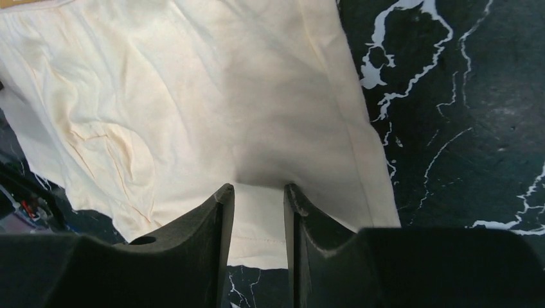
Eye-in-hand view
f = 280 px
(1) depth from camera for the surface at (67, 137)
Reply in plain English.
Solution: From where the picture was taken, the surface at (67, 137) is about 23 centimetres away.
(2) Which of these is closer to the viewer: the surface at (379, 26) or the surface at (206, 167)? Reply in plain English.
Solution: When the surface at (379, 26) and the surface at (206, 167) are compared by distance to the camera, the closer is the surface at (379, 26).
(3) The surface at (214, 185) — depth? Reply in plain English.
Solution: Along the camera's viewing axis, the surface at (214, 185) is 18 centimetres out.
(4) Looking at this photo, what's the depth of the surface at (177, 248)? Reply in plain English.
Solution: The surface at (177, 248) appears at a camera distance of 6 centimetres.
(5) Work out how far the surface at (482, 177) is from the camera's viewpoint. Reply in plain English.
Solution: The estimated depth of the surface at (482, 177) from the camera is 10 centimetres.
